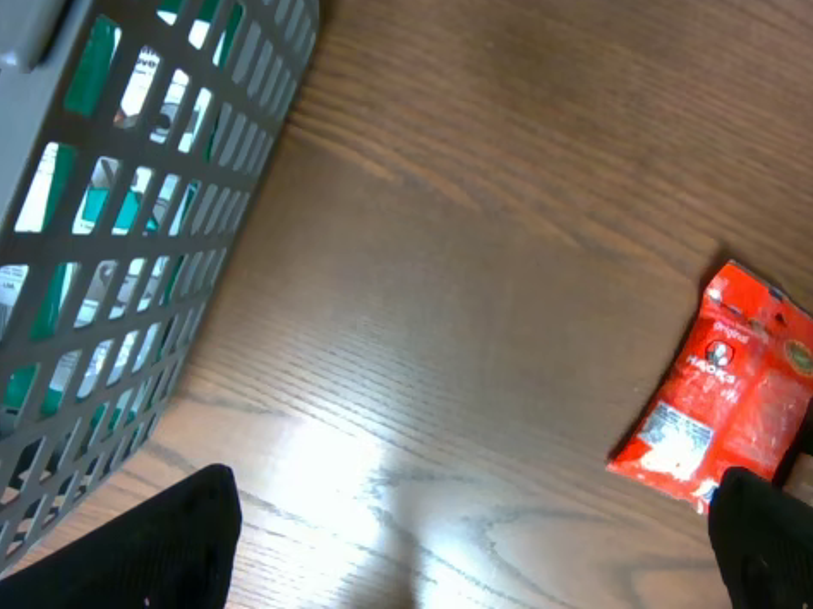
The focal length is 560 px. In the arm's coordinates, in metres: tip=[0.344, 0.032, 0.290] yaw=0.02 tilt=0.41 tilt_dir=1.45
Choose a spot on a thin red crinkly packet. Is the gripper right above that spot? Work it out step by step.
Thin red crinkly packet: pixel (758, 359)
Going straight down, the gripper lands at: (442, 326)
Offset right in the picture ≈ 0.213 m
Offset up in the picture ≈ -0.017 m
Picture right, in the arm's axes = (cos(yaw), sin(yaw)) = (cos(0.02), sin(0.02)) = (1.000, 0.020)
Picture up, in the arm's axes = (-sin(yaw), cos(yaw)) = (-0.020, 1.000)
Move = offset right × picture right + offset up × picture up = 0.213 × (1.000, 0.020) + (-0.017) × (-0.020, 1.000) = (0.213, -0.013) m
New position = tip + move = (0.344, 0.032) + (0.213, -0.013) = (0.557, 0.019) m
Length of the move = √(0.213² + (-0.013)²) = 0.213 m
Lined up (within 0.02 m)? 0.213 ≥ 0.02, so no
